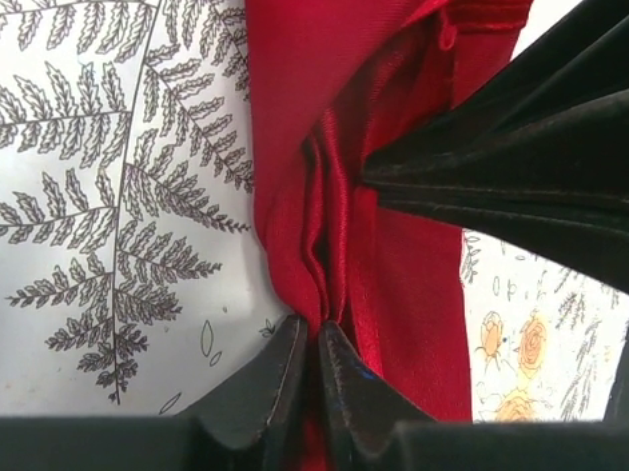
Prompt: How far from the camera would you say the spot at <302, 95> is? (Unit: cm)
Response: 12.2 cm

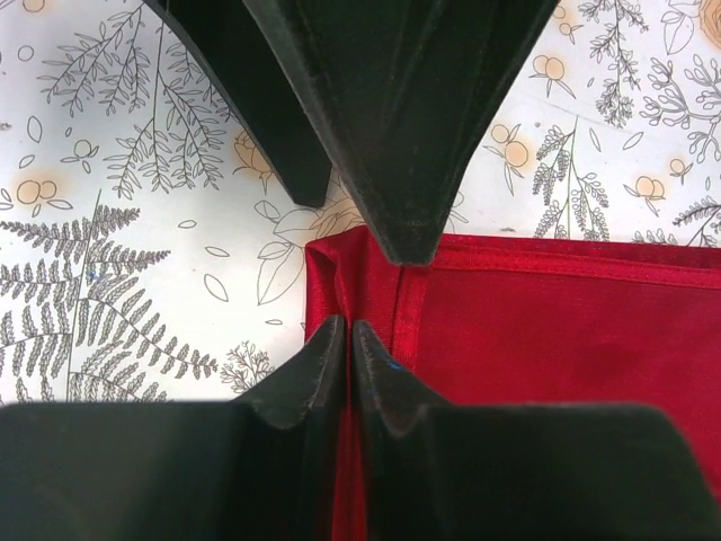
Prompt: How far from the camera would you say the plain red cloth napkin at <541, 327> is? (Unit: cm)
Response: 17.0 cm

